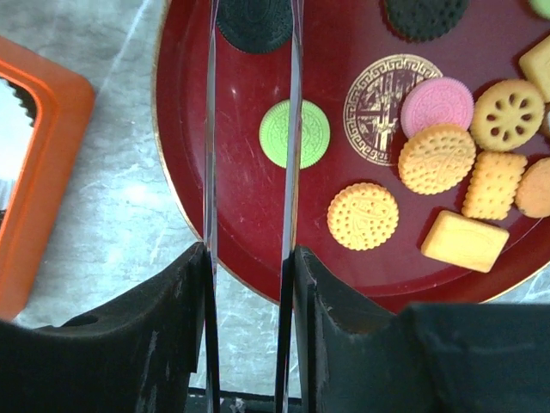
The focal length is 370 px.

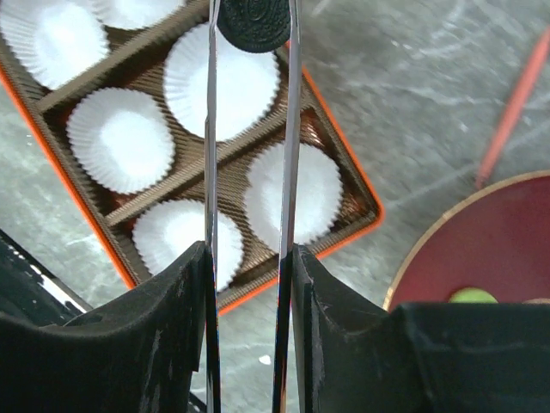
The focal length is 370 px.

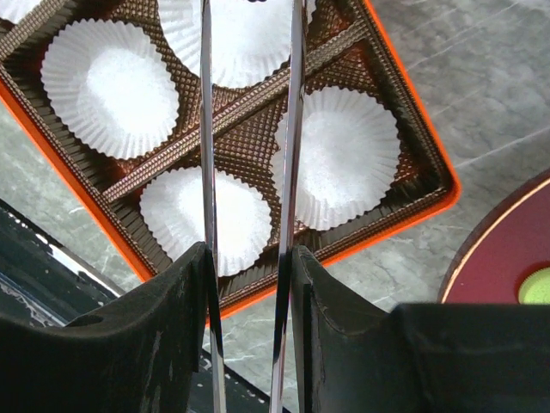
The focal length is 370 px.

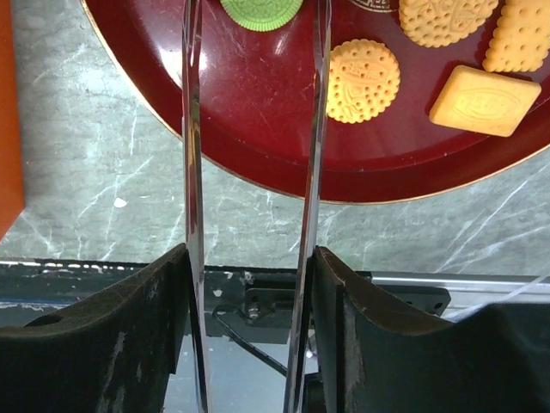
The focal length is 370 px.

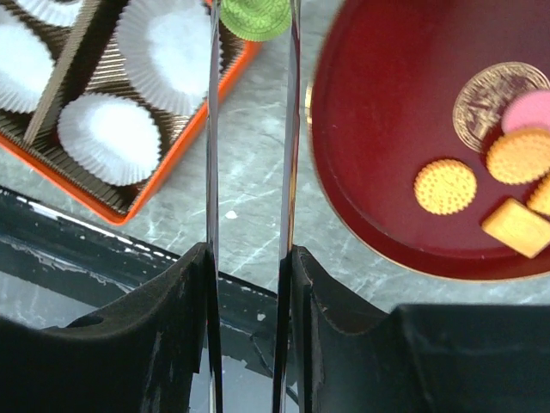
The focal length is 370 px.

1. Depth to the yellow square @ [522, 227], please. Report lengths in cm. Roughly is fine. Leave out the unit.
33
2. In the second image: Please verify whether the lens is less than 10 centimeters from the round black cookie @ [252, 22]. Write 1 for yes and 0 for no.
0
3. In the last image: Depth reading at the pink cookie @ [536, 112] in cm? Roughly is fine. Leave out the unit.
28
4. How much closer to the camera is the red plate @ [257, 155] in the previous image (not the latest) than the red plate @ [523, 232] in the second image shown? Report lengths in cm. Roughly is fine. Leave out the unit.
8
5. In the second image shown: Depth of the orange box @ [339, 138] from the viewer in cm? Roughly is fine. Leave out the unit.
28
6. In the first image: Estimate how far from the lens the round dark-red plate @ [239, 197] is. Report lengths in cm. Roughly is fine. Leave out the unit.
26
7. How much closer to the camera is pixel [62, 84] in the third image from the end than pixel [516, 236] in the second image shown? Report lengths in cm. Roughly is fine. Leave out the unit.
9
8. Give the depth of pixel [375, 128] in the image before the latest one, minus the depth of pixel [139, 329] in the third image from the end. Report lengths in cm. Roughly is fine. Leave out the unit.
18
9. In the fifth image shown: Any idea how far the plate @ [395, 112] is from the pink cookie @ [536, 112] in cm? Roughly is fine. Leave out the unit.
10
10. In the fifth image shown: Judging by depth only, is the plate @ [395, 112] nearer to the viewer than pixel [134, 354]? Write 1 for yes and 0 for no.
0
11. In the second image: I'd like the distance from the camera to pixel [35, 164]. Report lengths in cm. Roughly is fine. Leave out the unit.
34
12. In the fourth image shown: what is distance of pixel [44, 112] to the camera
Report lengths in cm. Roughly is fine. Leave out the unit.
24
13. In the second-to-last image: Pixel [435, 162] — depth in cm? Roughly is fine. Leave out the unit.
26
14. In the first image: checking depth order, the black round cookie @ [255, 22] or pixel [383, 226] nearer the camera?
black round cookie @ [255, 22]
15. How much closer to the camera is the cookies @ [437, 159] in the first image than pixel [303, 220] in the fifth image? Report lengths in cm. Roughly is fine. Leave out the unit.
13
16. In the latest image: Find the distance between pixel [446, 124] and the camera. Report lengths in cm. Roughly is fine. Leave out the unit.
30
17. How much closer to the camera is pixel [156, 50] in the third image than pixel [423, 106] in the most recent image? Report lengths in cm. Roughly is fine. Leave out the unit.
6
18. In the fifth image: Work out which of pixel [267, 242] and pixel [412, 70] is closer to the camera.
pixel [412, 70]
